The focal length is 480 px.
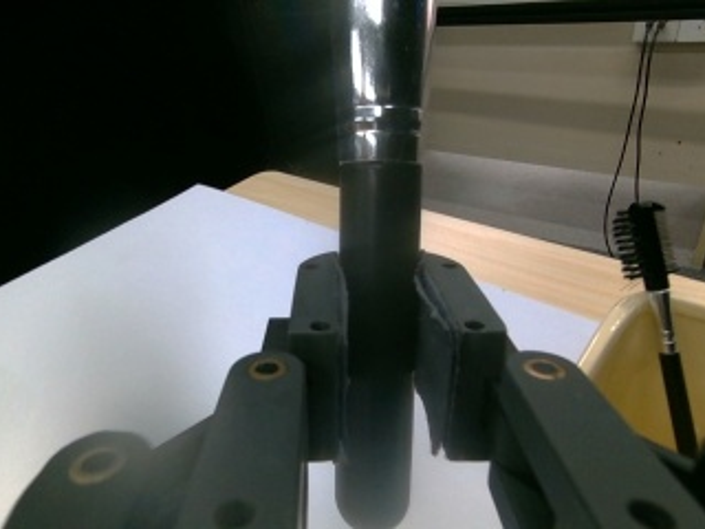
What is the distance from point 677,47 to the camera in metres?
1.092

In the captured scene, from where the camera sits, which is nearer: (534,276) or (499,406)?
(499,406)

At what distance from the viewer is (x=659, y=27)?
108.3 centimetres

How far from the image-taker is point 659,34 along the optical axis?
109.0cm

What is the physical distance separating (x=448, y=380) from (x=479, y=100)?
4.899 ft

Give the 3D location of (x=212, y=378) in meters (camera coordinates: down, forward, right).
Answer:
(0.074, 0.308, -0.091)

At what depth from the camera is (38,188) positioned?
30.17 inches

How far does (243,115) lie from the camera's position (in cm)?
113.5

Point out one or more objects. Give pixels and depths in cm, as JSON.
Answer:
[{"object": "small comb-headed brush", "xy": [646, 234], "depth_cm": 15.7}, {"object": "handle", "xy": [380, 245], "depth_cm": 8.3}]

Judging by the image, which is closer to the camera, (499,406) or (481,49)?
(499,406)

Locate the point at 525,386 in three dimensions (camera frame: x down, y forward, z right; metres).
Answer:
(0.016, 0.062, 0.022)

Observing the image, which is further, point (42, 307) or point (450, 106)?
point (450, 106)

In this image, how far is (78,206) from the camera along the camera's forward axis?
0.828m

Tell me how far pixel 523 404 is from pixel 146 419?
27.9 cm

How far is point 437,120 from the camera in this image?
154.9cm

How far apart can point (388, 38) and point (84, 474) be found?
0.075 m

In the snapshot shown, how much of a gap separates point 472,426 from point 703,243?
154.0cm

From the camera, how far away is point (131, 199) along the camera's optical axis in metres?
0.915
